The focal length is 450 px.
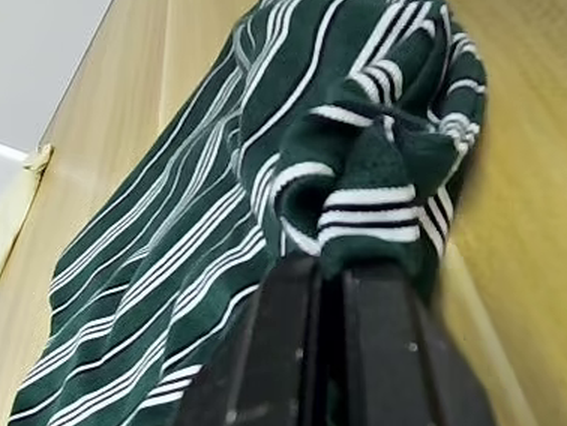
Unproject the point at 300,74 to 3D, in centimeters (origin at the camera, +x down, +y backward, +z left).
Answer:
(-4.1, -13.4, -0.5)

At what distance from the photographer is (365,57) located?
4.70 inches

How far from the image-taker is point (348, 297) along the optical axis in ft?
0.239

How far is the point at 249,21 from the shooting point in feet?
0.657

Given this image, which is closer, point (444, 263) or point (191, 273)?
point (444, 263)

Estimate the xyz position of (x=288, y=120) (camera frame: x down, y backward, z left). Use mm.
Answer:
(-27, -134, -2)

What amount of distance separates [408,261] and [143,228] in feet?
0.681

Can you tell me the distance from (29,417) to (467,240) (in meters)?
0.279

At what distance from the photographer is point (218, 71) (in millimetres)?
273

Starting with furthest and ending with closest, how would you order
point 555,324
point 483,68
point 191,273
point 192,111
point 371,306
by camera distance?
point 192,111, point 191,273, point 483,68, point 555,324, point 371,306

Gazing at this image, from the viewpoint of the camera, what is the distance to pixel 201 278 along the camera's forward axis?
0.552ft

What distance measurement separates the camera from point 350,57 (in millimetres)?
123

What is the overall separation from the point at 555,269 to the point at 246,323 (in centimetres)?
6.9

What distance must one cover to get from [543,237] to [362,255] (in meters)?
0.047

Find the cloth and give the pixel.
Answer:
(291, 113)

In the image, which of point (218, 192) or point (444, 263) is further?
point (218, 192)

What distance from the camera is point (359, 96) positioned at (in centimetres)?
10.3

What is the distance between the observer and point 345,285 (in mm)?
77
